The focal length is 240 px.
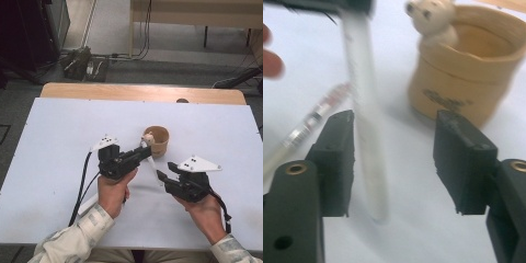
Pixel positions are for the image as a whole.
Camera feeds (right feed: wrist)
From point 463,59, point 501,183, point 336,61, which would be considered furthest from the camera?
point 336,61

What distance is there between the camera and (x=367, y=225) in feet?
0.55

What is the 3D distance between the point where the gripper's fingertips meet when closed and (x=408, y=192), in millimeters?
80

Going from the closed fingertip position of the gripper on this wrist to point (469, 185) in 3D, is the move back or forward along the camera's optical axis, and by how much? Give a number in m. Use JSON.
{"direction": "back", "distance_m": 0.031}

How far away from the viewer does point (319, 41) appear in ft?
0.99

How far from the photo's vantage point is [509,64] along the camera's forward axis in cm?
15.8

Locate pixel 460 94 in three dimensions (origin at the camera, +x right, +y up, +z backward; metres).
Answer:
(0.049, 0.027, -0.180)

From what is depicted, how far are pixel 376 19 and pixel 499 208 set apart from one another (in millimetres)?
319

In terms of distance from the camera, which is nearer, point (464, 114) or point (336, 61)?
point (464, 114)

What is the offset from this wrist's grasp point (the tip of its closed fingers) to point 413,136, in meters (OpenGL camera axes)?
(0.016, 0.002, -0.100)

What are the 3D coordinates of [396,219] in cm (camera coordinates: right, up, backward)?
(0.1, -6.3, -16.9)

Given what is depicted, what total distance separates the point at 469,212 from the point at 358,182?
0.11m

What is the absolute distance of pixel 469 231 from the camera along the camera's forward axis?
0.17 m

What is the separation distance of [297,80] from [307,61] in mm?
35

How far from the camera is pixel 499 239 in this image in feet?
0.24

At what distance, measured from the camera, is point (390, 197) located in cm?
17.9

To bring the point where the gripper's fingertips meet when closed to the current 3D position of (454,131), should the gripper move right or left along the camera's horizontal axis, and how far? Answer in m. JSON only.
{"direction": "right", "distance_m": 0.022}

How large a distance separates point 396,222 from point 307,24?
0.972ft

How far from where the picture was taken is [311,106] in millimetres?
234

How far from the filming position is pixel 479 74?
16.4cm

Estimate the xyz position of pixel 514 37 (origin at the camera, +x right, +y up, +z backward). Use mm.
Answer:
(90, 71, -186)

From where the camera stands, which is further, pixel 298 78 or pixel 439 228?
pixel 298 78

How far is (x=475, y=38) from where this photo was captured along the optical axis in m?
0.21

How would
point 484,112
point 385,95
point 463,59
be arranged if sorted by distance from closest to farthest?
point 463,59
point 484,112
point 385,95

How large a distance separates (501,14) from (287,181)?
197 millimetres

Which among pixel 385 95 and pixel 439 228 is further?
pixel 385 95

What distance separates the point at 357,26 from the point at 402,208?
12.5 centimetres
